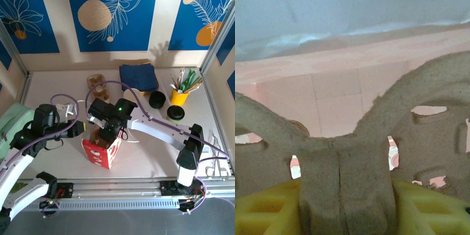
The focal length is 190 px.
The pulp carrier @ [338, 166] to the spot at pixel [397, 219], how far?
Options: 47 mm | 31 mm
-> 31 mm
How far do you reckon the spot at pixel [293, 187] is from the spot at pixel [256, 119]?
Options: 33 mm | 48 mm | 70 mm
-> 33 mm
Range to the pulp carrier @ [338, 166]?
Options: 65 mm | 122 mm | 35 mm
-> 65 mm
From this vantage point, how far off is the spot at pixel [256, 119]?
Options: 132 mm | 269 mm | 550 mm | 64 mm
-> 64 mm
